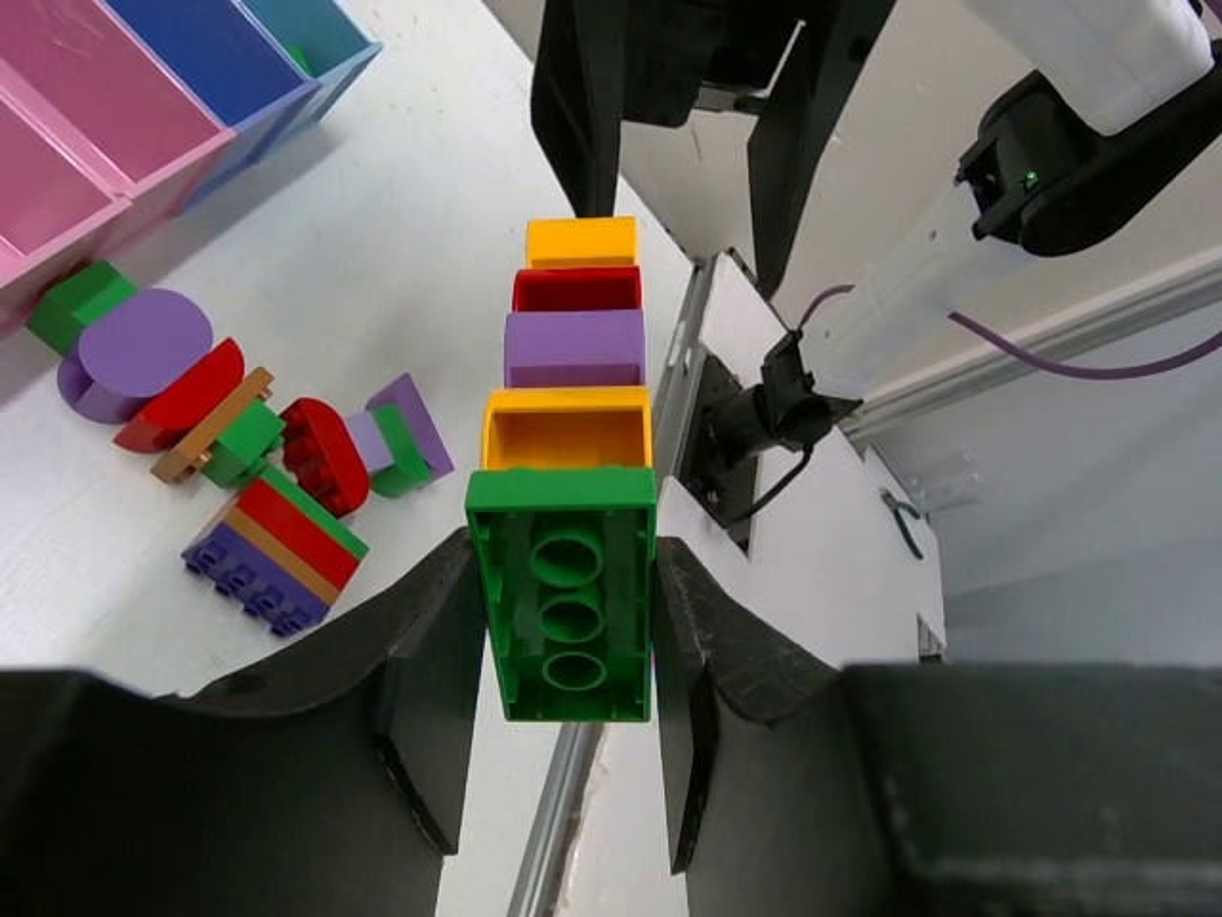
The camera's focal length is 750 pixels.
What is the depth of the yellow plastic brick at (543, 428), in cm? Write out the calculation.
True span: about 3.2 cm
Edges: (483, 430), (649, 426)
Apparent span = sqrt((649 - 483)^2 + (430 - 426)^2) = 166 px
Depth = focal length * true span / apparent span = 750 * 3.2 / 166 = 14.5 cm
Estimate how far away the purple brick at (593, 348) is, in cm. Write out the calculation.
True span: about 3.1 cm
Edges: (504, 350), (643, 347)
Apparent span = sqrt((643 - 504)^2 + (350 - 347)^2) = 139 px
Depth = focal length * true span / apparent span = 750 * 3.1 / 139 = 16.7 cm
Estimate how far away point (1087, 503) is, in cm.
117.5
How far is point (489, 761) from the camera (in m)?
0.426
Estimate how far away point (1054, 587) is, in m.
1.325
